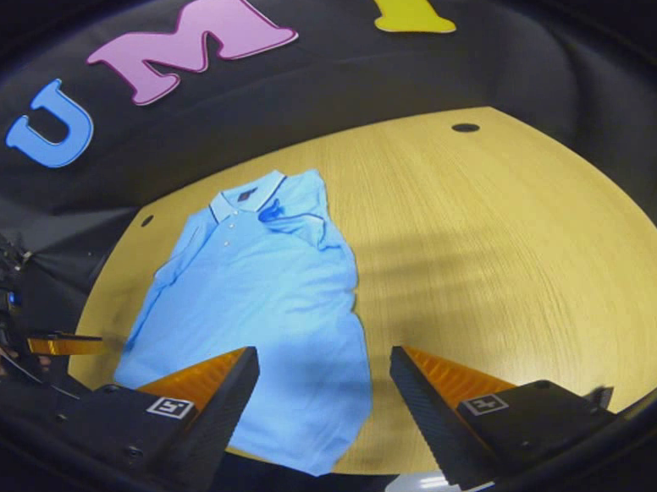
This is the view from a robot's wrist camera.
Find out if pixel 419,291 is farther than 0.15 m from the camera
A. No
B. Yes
B.
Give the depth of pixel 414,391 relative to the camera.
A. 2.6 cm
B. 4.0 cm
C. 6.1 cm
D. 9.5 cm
D.
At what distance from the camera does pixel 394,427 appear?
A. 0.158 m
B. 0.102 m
A.
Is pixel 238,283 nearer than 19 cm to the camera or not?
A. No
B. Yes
A.
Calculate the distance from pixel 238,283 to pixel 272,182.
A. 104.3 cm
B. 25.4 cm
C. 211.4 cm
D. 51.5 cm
B.
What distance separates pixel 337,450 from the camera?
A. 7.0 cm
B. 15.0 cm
B.
